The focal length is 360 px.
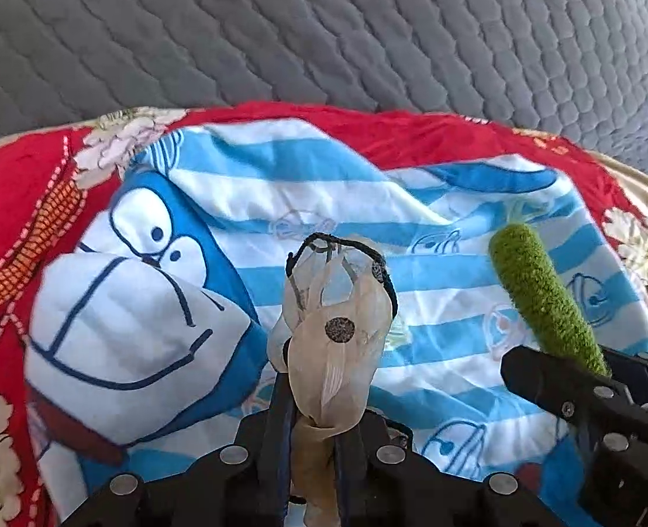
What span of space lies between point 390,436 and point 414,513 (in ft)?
0.098

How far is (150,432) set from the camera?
0.393 feet

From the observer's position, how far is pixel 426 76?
417 mm

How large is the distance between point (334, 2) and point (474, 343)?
0.381 metres

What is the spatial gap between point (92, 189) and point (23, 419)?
6.62 inches

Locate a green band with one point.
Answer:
(544, 303)

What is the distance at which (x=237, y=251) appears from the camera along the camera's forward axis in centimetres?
19.6

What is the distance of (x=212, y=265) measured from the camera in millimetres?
188

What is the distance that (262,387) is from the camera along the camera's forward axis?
0.136 meters

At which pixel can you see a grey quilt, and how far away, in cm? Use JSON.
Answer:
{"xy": [264, 7], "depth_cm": 32.1}

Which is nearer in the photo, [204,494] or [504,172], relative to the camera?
[204,494]

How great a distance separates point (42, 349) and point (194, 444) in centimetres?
7.1

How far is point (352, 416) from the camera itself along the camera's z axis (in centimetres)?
9.0

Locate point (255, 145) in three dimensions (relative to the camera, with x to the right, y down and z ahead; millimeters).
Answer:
(-34, -60, 174)

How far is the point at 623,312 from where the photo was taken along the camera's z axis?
0.159 m

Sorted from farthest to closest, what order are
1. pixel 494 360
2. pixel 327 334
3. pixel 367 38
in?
pixel 367 38
pixel 494 360
pixel 327 334

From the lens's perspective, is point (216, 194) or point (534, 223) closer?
point (216, 194)

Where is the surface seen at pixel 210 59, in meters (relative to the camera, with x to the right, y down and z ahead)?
(-0.125, -0.231, 0.346)

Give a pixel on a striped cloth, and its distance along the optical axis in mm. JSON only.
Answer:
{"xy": [468, 265], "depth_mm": 212}

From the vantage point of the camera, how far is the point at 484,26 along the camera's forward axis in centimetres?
38.1

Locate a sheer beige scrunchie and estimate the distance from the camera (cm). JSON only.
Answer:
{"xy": [337, 335], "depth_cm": 9.6}
